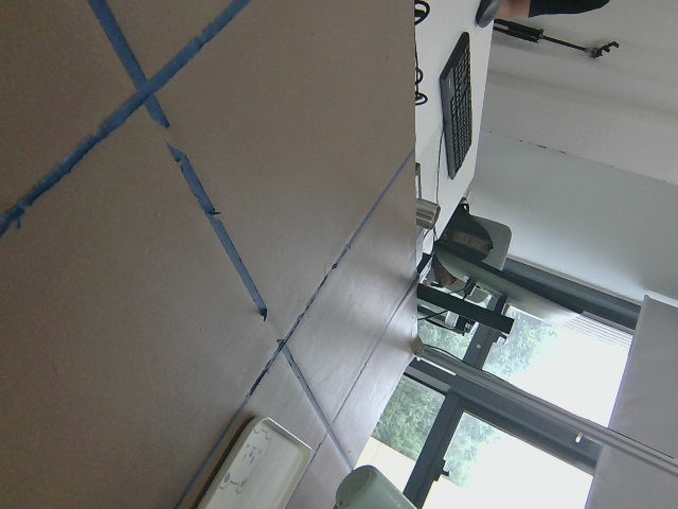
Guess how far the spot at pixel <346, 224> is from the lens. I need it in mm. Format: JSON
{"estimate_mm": 698}
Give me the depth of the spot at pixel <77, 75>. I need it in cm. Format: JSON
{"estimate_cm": 28.2}
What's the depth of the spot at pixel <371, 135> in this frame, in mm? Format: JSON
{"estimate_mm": 662}
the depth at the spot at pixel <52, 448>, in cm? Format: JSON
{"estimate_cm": 36.6}
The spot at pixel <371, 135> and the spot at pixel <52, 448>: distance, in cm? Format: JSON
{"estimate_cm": 49.7}
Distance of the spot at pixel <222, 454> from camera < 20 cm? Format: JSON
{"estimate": false}
